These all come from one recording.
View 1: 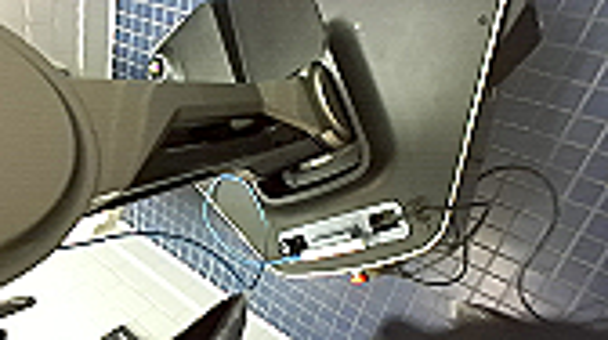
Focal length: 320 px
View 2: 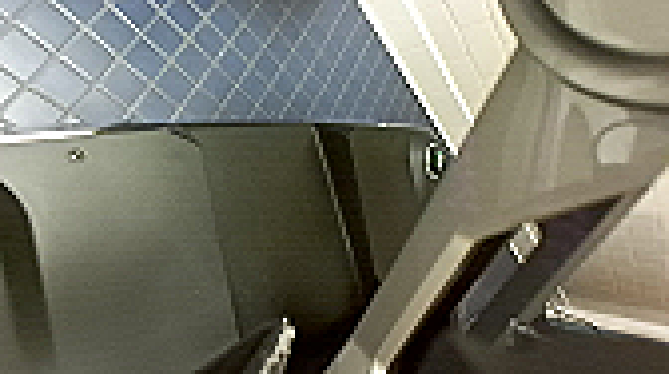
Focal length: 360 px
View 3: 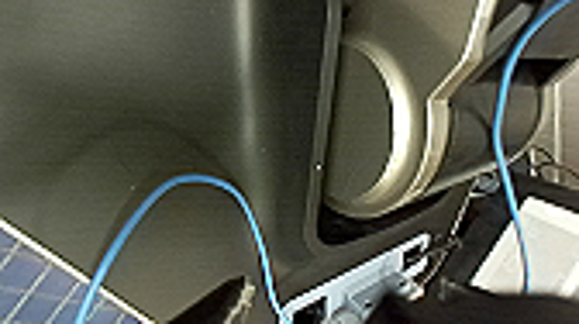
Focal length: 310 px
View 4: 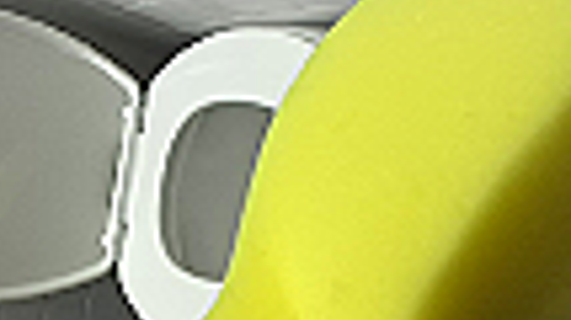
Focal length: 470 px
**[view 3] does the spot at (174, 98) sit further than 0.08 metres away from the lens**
yes

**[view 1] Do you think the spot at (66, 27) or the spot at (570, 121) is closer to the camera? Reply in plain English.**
The spot at (570, 121) sits closer.

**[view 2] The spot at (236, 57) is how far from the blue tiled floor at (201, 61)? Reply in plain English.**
It's about 0.069 metres.

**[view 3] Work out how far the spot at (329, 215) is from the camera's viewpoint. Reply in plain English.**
0.279 metres or so.

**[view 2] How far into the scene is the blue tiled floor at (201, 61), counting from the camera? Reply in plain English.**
Estimated at 0.573 metres.

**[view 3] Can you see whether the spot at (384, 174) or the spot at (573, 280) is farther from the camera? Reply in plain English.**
The spot at (573, 280), by depth.

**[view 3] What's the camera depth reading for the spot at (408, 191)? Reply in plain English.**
It's roughly 0.170 metres from the lens.

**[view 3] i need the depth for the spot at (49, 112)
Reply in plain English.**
Depth: 0.143 metres.

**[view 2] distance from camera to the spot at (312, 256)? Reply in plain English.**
Roughly 0.410 metres.

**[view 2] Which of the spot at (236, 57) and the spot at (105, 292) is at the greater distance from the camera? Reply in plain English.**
It would be the spot at (236, 57).

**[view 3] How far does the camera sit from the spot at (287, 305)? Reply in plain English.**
Somewhere near 0.263 metres.

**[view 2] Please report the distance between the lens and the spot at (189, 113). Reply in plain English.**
It's roughly 0.558 metres from the lens.

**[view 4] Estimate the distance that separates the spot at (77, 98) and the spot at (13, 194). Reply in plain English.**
~0.153 metres

